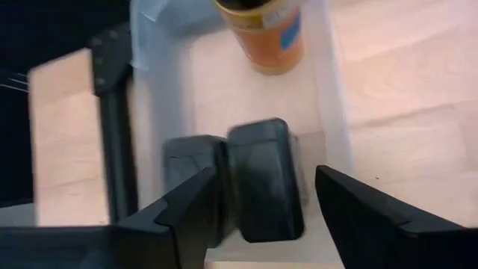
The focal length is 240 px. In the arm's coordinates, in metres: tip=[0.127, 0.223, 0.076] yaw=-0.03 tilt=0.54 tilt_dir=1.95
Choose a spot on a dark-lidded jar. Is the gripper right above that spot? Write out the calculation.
Dark-lidded jar: at (265, 177)
Spot straight below the gripper: (263, 179)
Gap right in the picture ≈ 0.001 m
Gap up in the picture ≈ 0.001 m
Picture right, in the arm's axes = (cos(yaw), sin(yaw)) = (cos(-0.03), sin(-0.03)) = (1.000, -0.030)
Picture up, in the arm's axes = (-sin(yaw), cos(yaw)) = (0.030, 1.000)
Move = gap right * picture right + gap up * picture up = 0.001 * (1.000, -0.030) + 0.001 * (0.030, 1.000) = (0.001, 0.001) m
Target = tip + move = (0.127, 0.223) + (0.001, 0.001) = (0.128, 0.224) m
Distance to move = sqrt(0.001^2 + 0.001^2) = 0.001 m
Lined up (within 0.02 m)? 0.001 < 0.02, so yes
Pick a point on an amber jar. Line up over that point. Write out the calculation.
Amber jar: at (267, 33)
Spot straight below the gripper: (263, 179)
Gap right in the picture ≈ 0.002 m
Gap up in the picture ≈ 0.081 m
Picture right, in the arm's axes = (cos(yaw), sin(yaw)) = (cos(-0.03), sin(-0.03)) = (1.000, -0.030)
Picture up, in the arm's axes = (-sin(yaw), cos(yaw)) = (0.030, 1.000)
Move = gap right * picture right + gap up * picture up = 0.002 * (1.000, -0.030) + 0.081 * (0.030, 1.000) = (0.004, 0.081) m
Target = tip + move = (0.127, 0.223) + (0.004, 0.081) = (0.131, 0.304) m
Distance to move = sqrt(0.004^2 + 0.081^2) = 0.081 m
Already lined up (within 0.02 m)? 0.081 >= 0.02, so no
